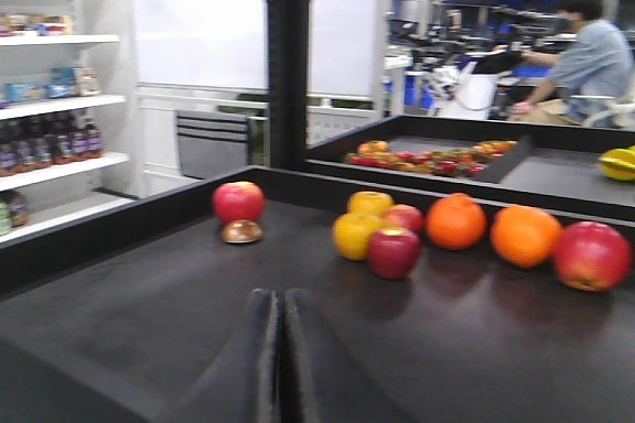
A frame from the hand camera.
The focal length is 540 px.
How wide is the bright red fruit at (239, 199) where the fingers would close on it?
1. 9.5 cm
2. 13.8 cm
1.
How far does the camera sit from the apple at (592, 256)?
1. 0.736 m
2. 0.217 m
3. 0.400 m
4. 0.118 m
1.
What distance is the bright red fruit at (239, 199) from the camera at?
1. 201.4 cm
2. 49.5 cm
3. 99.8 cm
3.
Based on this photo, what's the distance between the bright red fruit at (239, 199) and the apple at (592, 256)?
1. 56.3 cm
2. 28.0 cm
1.
